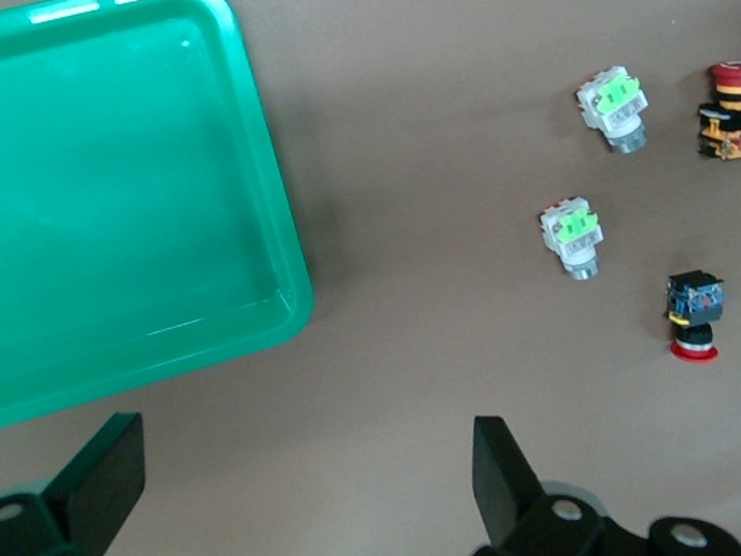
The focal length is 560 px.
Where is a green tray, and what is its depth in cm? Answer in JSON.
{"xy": [286, 253], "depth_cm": 40.0}
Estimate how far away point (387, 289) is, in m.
0.46
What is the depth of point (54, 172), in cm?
38.3
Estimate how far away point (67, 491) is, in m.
0.11
